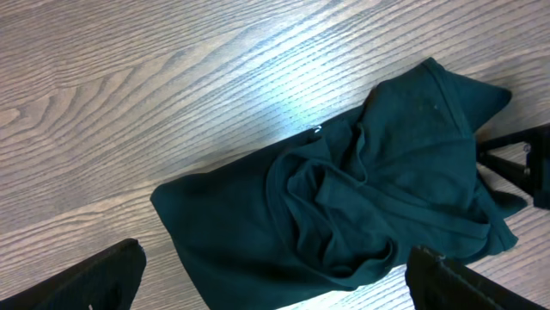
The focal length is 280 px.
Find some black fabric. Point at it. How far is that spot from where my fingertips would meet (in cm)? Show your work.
Where the fingertips would meet: pixel (273, 254), depth ≈ 9.5 cm
Black fabric: pixel (295, 224), depth ≈ 26.6 cm
Ahead = object depth - fingertip depth = 26.6 - 9.5 = 17.1 cm
Right of the fingertips ≈ 1.9 cm
Down from the fingertips ≈ 3.2 cm
Distance = sqrt(ahead^2 + right^2 + down^2) = sqrt(17.1^2 + 1.9^2 + 3.2^2) = 17.5 cm
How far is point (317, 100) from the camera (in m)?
0.305
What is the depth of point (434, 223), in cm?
26.7
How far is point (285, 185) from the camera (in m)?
0.260
